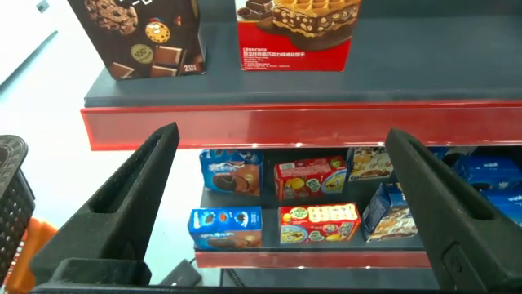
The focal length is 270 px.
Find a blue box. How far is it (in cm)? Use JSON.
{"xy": [231, 167], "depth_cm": 56.9}
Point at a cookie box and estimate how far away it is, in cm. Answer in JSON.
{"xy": [223, 228], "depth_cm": 49.1}
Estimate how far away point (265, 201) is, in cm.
60.1
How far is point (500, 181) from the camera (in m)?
0.488
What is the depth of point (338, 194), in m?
0.610
